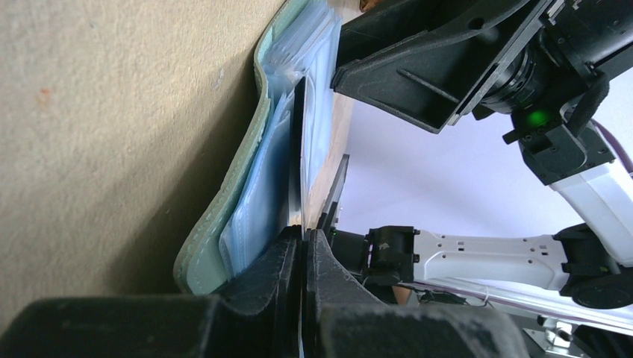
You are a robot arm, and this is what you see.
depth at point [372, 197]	32.2 inches
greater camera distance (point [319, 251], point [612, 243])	Point [612, 243]
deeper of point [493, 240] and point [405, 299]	Point [405, 299]
